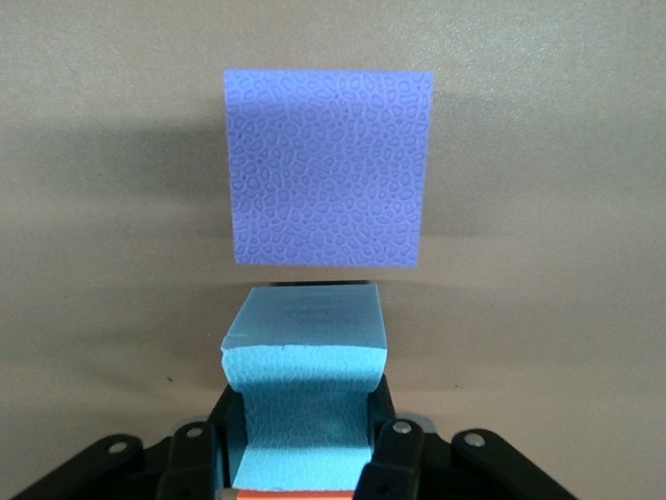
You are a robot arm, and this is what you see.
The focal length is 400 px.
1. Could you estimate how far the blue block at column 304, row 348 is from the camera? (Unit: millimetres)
133 millimetres
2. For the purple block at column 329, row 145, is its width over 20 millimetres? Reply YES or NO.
YES
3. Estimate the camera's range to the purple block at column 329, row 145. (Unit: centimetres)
11.9 centimetres
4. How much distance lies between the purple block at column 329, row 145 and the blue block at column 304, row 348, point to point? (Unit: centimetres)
6.5 centimetres
